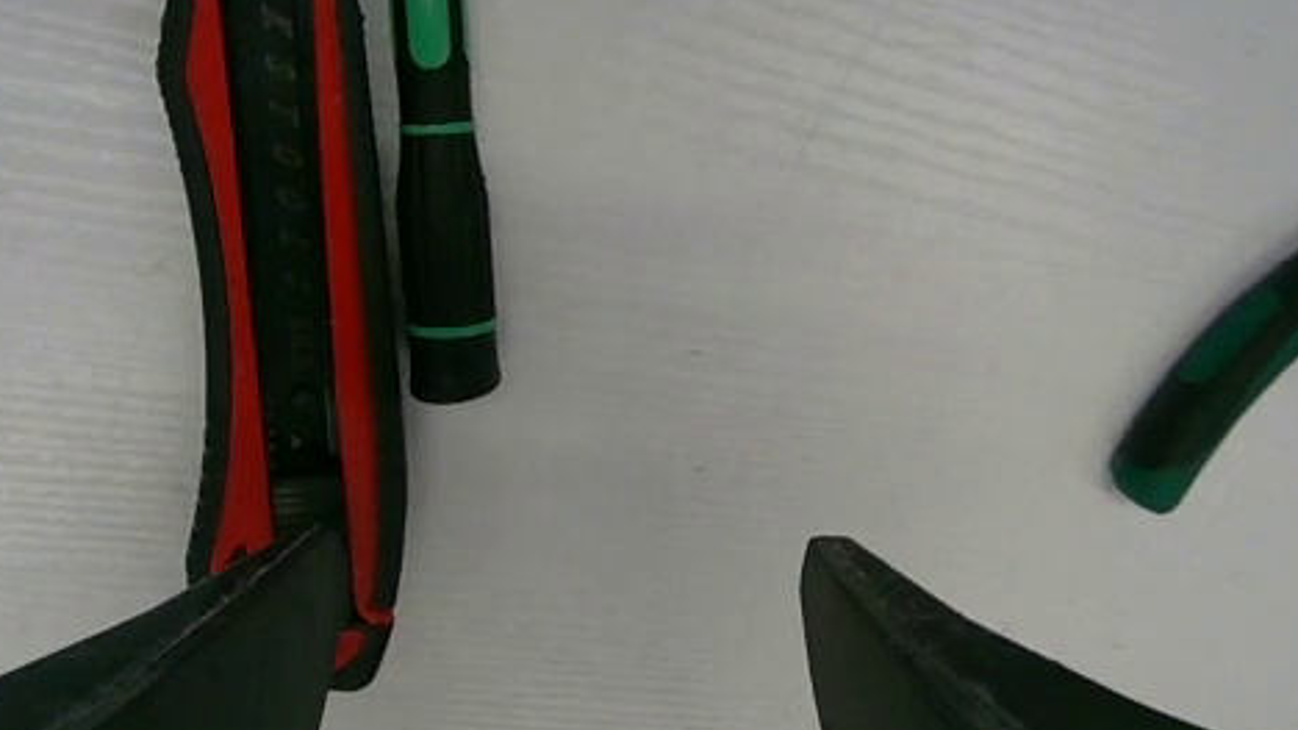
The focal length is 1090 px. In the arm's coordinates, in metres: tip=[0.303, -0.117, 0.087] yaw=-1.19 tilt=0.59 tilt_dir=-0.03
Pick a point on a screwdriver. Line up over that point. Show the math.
Screwdriver: at (442, 195)
Going straight down, the gripper lands at: (494, 398)
Offset right in the picture ≈ -0.009 m
Offset up in the picture ≈ 0.041 m
Picture right, in the arm's axes = (cos(yaw), sin(yaw)) = (cos(-1.19), sin(-1.19)) = (0.372, -0.928)
Picture up, in the arm's axes = (-sin(yaw), cos(yaw)) = (0.928, 0.372)
Move = offset right · picture right + offset up · picture up = -0.009 · (0.372, -0.928) + 0.041 · (0.928, 0.372) = (0.035, 0.024) m
Target = tip + move = (0.303, -0.117) + (0.035, 0.024) = (0.338, -0.093) m
Length of the move = √(0.035² + 0.024²) = 0.042 m
Lined up before moving (within 0.02 m)? 0.042 ≥ 0.02, so no
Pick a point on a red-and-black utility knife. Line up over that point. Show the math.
Red-and-black utility knife: at (264, 26)
Going straight down, the gripper lands at: (494, 398)
Offset right in the picture ≈ -0.036 m
Offset up in the picture ≈ 0.068 m
Picture right, in the arm's axes = (cos(yaw), sin(yaw)) = (cos(-1.19), sin(-1.19)) = (0.372, -0.928)
Picture up, in the arm's axes = (-sin(yaw), cos(yaw)) = (0.928, 0.372)
Move = offset right · picture right + offset up · picture up = -0.036 · (0.372, -0.928) + 0.068 · (0.928, 0.372) = (0.050, 0.059) m
Target = tip + move = (0.303, -0.117) + (0.050, 0.059) = (0.353, -0.058) m
Length of the move = √(0.050² + 0.059²) = 0.077 m
Lined up before moving (within 0.02 m)? 0.077 ≥ 0.02, so no
